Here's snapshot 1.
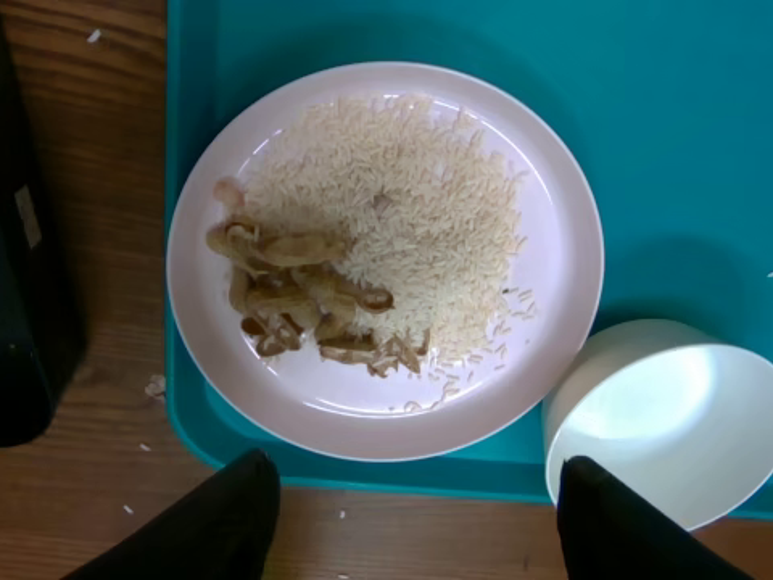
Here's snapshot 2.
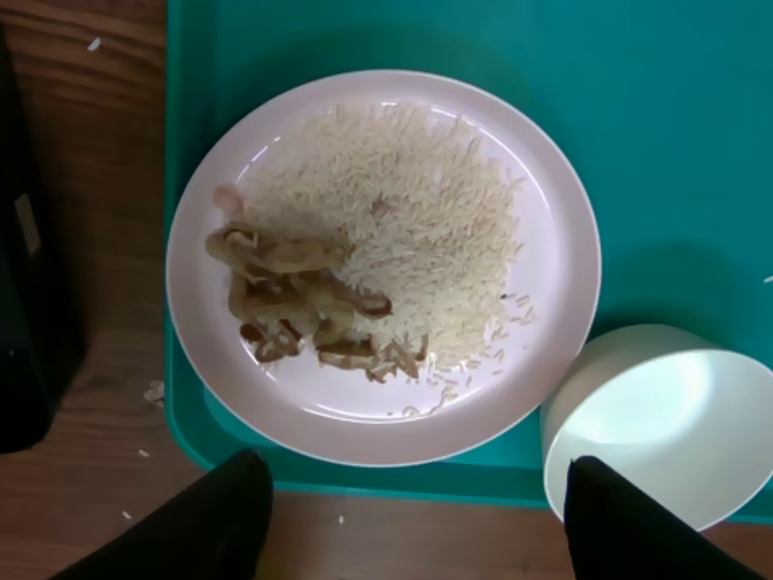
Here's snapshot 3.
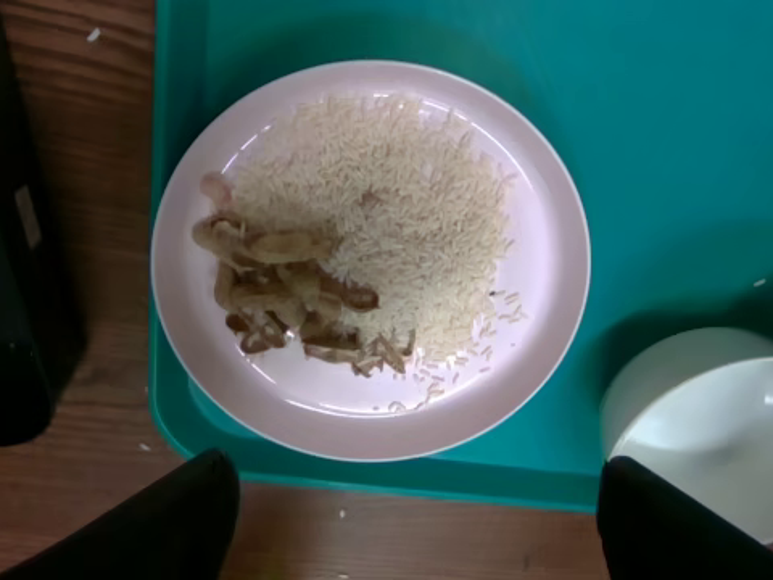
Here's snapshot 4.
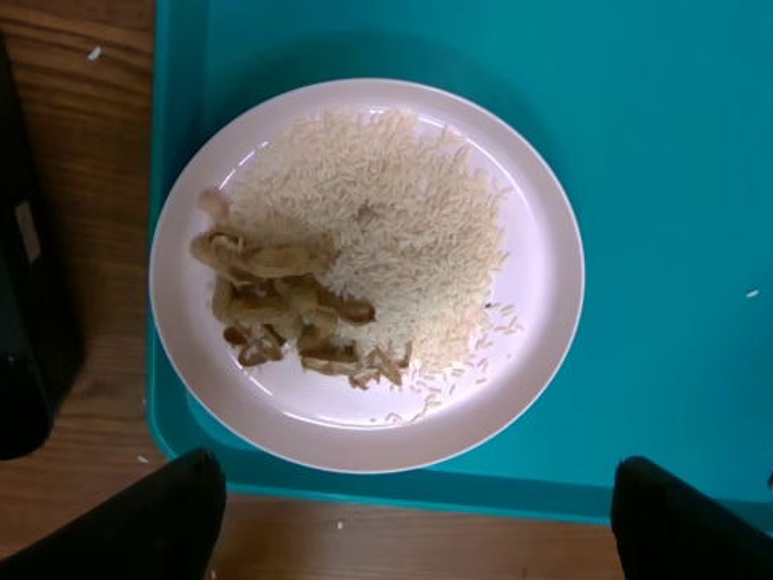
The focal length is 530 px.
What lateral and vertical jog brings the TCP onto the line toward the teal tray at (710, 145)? Needs 13.1 centimetres to the right and 2.9 centimetres up to point at the teal tray at (710, 145).
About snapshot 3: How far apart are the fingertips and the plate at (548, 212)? Around 15.7 centimetres to the plate at (548, 212).
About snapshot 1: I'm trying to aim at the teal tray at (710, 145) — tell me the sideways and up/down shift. That's 13.0 centimetres to the right and 2.9 centimetres up.
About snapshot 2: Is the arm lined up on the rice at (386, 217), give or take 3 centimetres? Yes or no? Yes.
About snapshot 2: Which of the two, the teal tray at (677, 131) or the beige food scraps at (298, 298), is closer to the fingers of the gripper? The answer is the beige food scraps.
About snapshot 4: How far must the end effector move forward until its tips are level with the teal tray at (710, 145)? It's 16.8 centimetres.
